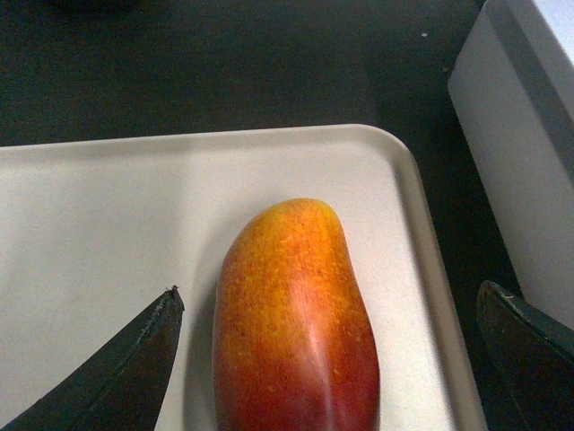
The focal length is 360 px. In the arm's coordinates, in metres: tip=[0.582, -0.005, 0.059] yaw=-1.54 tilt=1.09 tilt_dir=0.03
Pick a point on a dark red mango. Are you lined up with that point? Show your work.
Dark red mango: pixel (296, 323)
Where the gripper would land if lowered vertically: (325, 322)
Gap right in the picture ≈ -0.009 m
Gap up in the picture ≈ -0.001 m
Picture right, in the arm's axes = (cos(yaw), sin(yaw)) = (cos(-1.54), sin(-1.54)) = (0.031, -1.000)
Picture up, in the arm's axes = (-sin(yaw), cos(yaw)) = (1.000, 0.031)
Move = gap right × picture right + gap up × picture up = -0.009 × (0.031, -1.000) + (-0.001) × (1.000, 0.031) = (-0.001, 0.009) m
Target = tip + move = (0.582, -0.005) + (-0.001, 0.009) = (0.581, 0.004) m
Length of the move = √((-0.001)² + 0.009²) = 0.009 m
Lined up (within 0.02 m)? 0.009 < 0.02, so yes
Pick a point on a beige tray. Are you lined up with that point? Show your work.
Beige tray: pixel (90, 233)
Where the gripper would land if lowered vertically: (325, 322)
Gap right in the picture ≈ -0.121 m
Gap up in the picture ≈ 0.068 m
Picture right, in the arm's axes = (cos(yaw), sin(yaw)) = (cos(-1.54), sin(-1.54)) = (0.031, -1.000)
Picture up, in the arm's axes = (-sin(yaw), cos(yaw)) = (1.000, 0.031)
Move = gap right × picture right + gap up × picture up = -0.121 × (0.031, -1.000) + 0.068 × (1.000, 0.031) = (0.064, 0.123) m
Target = tip + move = (0.582, -0.005) + (0.064, 0.123) = (0.646, 0.118) m
Length of the move = √(0.064² + 0.123²) = 0.139 m
Lined up (within 0.02 m)? 0.139 ≥ 0.02, so no
